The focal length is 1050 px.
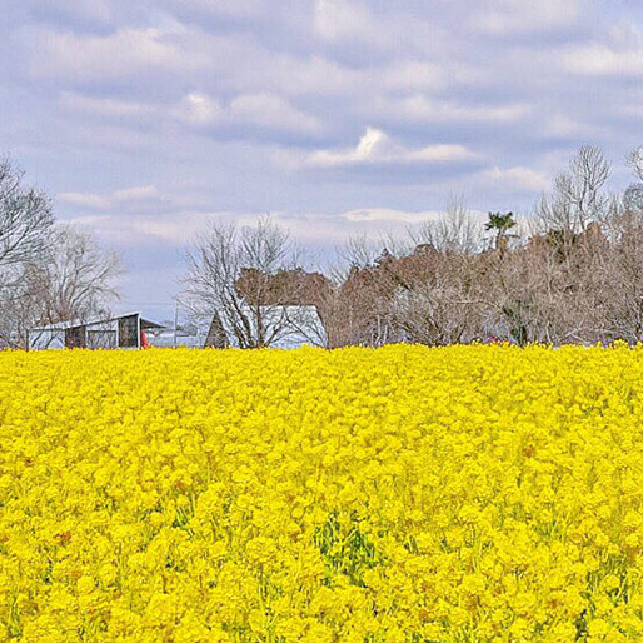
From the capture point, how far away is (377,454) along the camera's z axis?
8.52 m

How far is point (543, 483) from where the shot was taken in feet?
22.6

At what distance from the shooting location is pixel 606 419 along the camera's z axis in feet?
34.7

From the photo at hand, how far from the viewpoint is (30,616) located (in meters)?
4.99

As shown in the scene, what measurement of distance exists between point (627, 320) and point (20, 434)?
39.5 meters

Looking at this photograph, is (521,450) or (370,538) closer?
(370,538)

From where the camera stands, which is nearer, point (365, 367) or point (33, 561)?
point (33, 561)

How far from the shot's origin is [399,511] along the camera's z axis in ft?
21.4

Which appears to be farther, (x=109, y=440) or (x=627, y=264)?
(x=627, y=264)

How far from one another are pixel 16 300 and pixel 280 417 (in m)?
54.9

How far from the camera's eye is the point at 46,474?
7.84 meters

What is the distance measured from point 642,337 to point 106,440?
39.1 meters

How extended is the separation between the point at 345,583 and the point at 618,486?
95.1 inches

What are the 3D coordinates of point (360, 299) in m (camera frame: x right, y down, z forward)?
(1.99, -1.11, 55.06)

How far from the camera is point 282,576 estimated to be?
5066 millimetres

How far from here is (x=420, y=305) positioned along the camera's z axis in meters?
51.1

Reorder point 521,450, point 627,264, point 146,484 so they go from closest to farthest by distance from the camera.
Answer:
1. point 146,484
2. point 521,450
3. point 627,264

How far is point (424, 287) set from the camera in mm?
51487

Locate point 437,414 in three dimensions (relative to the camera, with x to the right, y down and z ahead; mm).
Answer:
(1105, 905, 10280)

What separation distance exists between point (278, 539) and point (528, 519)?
1.85 m

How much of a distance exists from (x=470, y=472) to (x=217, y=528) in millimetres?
1695

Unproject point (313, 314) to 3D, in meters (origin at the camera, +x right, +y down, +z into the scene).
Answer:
(-0.51, -0.37, 60.70)

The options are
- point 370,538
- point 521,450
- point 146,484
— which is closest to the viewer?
point 370,538
